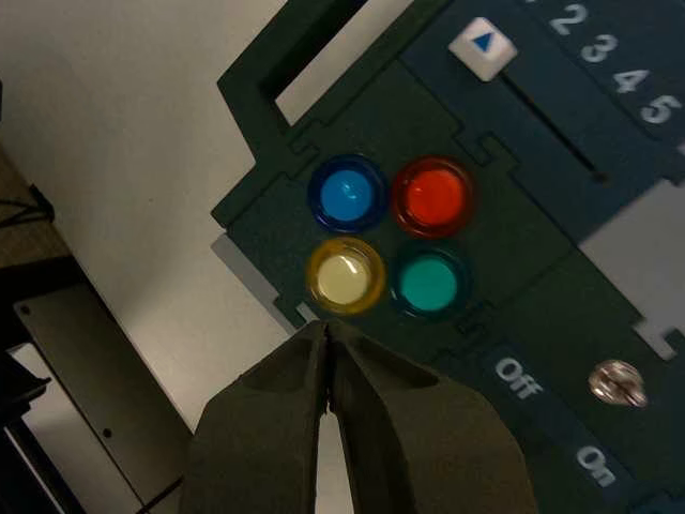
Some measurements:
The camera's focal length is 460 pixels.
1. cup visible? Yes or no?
No
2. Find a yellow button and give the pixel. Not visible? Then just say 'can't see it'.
column 345, row 274
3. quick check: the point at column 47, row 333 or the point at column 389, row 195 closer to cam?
The point at column 389, row 195
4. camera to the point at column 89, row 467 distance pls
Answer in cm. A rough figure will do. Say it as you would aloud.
Forty-one centimetres
